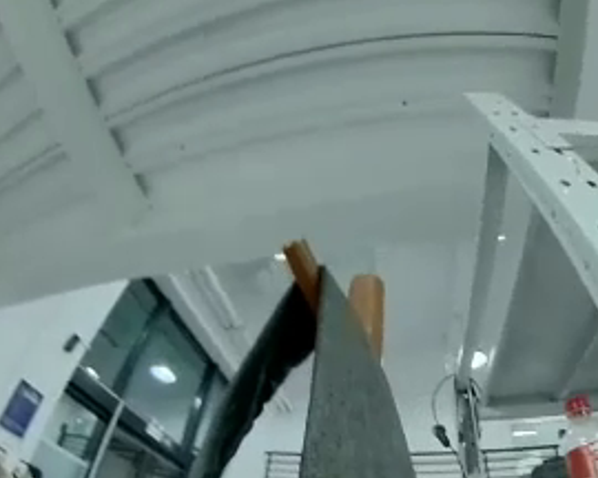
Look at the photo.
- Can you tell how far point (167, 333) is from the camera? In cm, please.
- About 493.0 cm
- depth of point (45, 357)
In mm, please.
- About 2671 mm
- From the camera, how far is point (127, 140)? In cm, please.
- About 154.2 cm
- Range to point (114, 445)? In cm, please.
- About 343.1 cm
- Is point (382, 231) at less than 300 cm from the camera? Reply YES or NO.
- YES
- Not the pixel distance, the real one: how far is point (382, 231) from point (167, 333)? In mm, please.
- About 4520 mm
